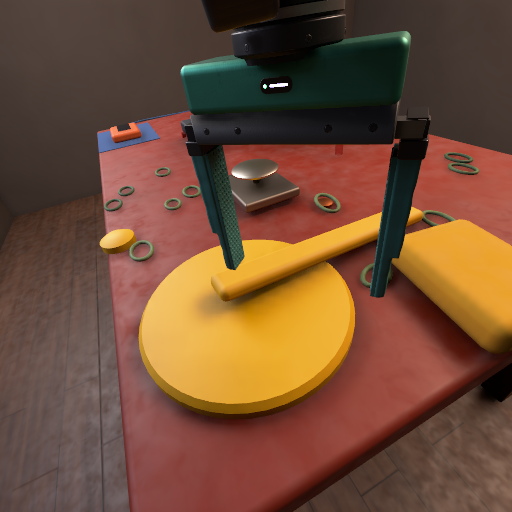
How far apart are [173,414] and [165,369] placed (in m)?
0.050

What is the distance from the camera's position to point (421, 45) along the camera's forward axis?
2.377 m

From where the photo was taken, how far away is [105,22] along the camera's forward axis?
2129mm

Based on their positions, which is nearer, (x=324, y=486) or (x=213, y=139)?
(x=213, y=139)

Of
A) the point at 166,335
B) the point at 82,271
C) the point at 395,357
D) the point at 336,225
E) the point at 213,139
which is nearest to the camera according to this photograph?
the point at 213,139

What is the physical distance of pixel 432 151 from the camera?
31.60 inches

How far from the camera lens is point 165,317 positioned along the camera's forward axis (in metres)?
0.409

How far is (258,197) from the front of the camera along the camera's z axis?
63.6 cm

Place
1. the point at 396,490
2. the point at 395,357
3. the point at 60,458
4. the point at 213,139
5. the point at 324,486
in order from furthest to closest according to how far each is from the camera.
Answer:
the point at 60,458
the point at 396,490
the point at 395,357
the point at 324,486
the point at 213,139

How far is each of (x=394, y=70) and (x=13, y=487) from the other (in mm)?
1447

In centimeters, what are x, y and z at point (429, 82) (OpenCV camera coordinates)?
(146.9, -146.9, 242.3)

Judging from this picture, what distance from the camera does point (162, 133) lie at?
4.213 feet

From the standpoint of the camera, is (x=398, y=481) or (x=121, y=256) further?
(x=398, y=481)

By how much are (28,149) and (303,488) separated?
3.008 metres

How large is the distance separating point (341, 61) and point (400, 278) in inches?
14.89

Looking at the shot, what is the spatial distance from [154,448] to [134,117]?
281.5 centimetres

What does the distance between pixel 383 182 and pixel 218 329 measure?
55.0 centimetres

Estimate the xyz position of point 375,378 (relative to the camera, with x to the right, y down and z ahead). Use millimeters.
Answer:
(138, 141, 330)

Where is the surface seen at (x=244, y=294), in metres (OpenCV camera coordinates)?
(-0.016, 0.054, 0.399)

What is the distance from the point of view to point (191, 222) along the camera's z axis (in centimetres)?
65.0

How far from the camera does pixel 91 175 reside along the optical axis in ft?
8.614

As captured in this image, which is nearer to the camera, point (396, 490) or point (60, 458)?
point (396, 490)

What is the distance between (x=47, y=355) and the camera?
4.369 ft
